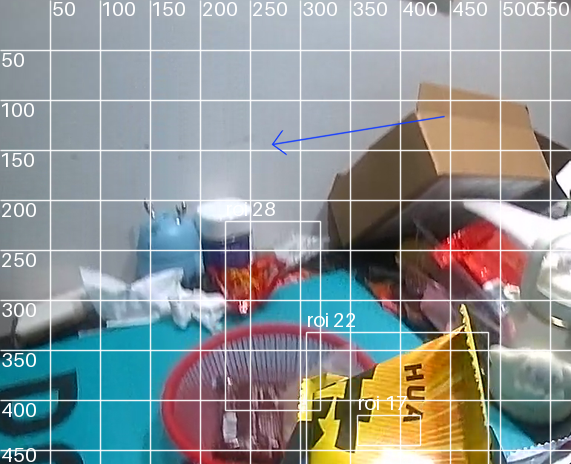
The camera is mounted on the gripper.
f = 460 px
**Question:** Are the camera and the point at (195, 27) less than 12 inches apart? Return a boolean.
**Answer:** False

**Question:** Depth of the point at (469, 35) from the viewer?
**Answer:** 27.2 inches.

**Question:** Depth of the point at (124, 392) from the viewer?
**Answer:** 16.5 inches.

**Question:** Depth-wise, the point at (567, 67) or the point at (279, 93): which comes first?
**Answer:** The point at (279, 93).

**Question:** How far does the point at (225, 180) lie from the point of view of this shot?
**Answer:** 24.5 inches.

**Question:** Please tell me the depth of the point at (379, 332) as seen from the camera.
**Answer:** 19.2 inches.

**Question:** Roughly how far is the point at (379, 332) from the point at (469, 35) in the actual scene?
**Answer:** 21.3 inches.

